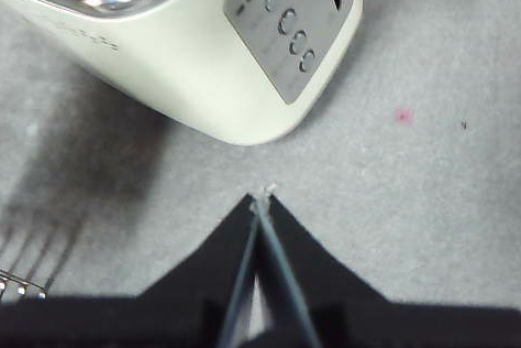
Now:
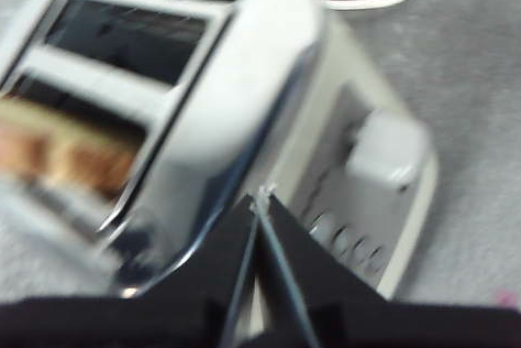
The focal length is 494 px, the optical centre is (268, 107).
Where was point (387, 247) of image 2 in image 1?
[316, 56]
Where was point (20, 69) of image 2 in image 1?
out of view
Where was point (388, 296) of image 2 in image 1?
[308, 105]
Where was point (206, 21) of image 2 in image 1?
out of view
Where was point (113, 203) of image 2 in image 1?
out of view
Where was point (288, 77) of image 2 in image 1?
out of view
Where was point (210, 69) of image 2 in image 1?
out of view
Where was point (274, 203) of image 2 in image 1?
on the gripper
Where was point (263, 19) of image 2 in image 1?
out of view
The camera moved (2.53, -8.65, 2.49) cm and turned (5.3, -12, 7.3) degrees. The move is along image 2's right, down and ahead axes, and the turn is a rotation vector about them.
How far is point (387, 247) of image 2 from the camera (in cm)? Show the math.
Same point in image 1: (316, 56)
Lens distortion: small
Corrected for the turn = (316, 56) rotated by (-5.3, 12, -7.3) degrees = (419, 88)
Parallax in y = 88 - 247 = -159 px
Pixels from centre = 88 - 107 = -19 px
Depth = (focal length × move down - pixels from centre × move ahead) / parallax = (494 × (-8.65) - (-19) × 2.49) / (-159) = (-4273.1 - (-47.31)) / (-159) = -4225.79 / (-159) = 26.6 cm
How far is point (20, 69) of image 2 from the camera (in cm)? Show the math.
Same point in image 1: out of view, so can't triangulate
Depth by eye ≈ 29.9 cm
